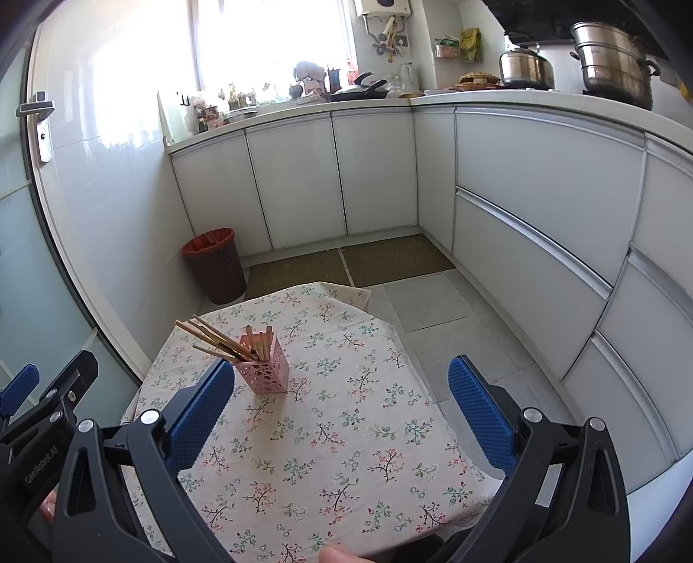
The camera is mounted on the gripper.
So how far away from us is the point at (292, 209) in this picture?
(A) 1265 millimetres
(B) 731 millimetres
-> A
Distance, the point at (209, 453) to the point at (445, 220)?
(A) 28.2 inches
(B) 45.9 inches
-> B
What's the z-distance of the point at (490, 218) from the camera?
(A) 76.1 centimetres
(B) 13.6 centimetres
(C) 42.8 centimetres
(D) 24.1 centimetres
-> A
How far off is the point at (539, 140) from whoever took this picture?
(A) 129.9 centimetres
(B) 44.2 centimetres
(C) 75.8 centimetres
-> B
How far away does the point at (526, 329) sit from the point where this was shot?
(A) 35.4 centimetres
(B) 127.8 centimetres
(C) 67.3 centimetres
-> C
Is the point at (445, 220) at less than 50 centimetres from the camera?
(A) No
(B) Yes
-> A
